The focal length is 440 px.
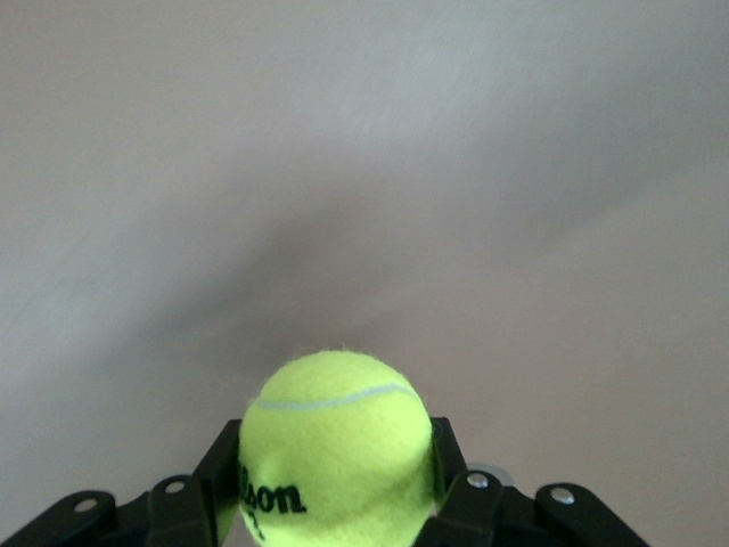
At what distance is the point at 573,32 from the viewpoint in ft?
0.902

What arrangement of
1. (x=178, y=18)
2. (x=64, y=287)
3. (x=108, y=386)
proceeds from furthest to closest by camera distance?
(x=108, y=386), (x=64, y=287), (x=178, y=18)

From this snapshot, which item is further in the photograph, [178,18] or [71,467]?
[71,467]

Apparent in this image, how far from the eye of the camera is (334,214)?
11.78 inches

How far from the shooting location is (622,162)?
0.981 ft

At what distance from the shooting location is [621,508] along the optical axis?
0.381m

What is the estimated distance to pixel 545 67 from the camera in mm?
280

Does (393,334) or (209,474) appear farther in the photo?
(393,334)

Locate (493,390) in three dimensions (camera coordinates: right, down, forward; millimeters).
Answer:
(99, 89, 342)

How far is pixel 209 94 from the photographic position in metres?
0.275

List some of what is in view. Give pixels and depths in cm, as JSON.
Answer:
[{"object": "ball", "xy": [336, 445], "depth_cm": 11.2}]

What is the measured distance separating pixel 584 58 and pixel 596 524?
0.927 ft

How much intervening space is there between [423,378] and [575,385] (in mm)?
122

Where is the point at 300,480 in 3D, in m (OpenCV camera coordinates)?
(-0.017, 0.051, 0.109)

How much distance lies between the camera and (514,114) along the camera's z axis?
0.287 meters

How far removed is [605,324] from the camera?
332 mm

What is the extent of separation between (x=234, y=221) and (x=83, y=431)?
0.671 feet

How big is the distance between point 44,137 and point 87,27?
0.072m
